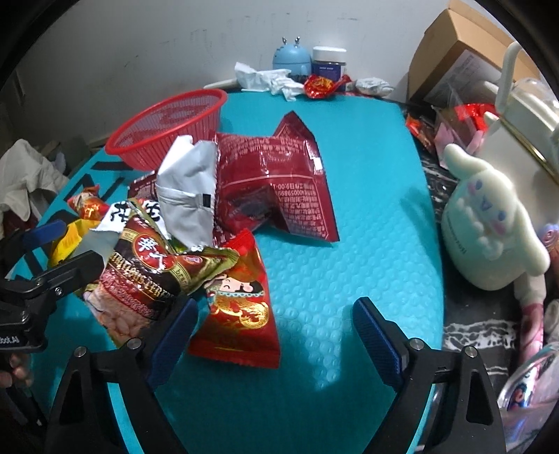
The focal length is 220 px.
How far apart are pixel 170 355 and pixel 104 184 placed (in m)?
0.315

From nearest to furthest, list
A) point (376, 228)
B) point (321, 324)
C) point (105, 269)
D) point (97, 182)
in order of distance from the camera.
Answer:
point (105, 269) → point (321, 324) → point (376, 228) → point (97, 182)

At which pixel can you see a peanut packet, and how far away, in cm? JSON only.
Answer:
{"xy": [147, 279], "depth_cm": 9.1}

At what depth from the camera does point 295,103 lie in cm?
31.5

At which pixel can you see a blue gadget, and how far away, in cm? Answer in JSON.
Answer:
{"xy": [292, 58], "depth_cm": 31.4}

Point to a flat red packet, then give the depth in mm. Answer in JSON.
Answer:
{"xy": [241, 307], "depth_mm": 107}

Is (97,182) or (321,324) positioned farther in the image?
(97,182)

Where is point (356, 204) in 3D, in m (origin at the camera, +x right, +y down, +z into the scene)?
(0.067, -0.028, 0.166)

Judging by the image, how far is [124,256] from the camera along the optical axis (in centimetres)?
8.9

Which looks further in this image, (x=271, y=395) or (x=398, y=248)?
(x=398, y=248)

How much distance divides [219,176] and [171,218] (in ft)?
0.152

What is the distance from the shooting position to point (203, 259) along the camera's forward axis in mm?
110

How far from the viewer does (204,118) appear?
0.200 meters

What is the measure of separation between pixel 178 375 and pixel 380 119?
14.60 inches

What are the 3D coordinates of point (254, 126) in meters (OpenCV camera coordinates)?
(-0.030, -0.156, 0.273)

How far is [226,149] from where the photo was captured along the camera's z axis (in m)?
0.136

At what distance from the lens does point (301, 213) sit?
0.133 meters

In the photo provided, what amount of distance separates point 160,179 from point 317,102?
1.038 feet

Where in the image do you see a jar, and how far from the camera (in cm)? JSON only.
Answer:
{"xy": [328, 63], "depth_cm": 30.8}

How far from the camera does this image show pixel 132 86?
0.484m

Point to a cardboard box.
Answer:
(454, 52)

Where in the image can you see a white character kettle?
[489,224]

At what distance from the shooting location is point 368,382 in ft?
0.302
